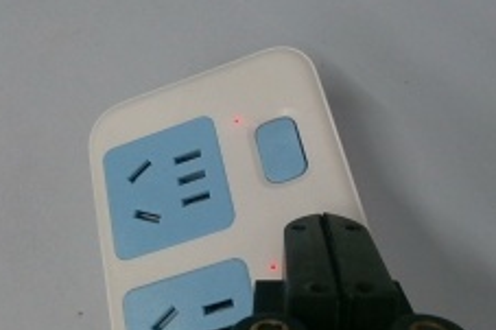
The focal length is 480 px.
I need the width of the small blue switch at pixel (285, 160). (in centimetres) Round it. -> 1 centimetre
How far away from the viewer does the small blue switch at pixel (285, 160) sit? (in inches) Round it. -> 5 inches
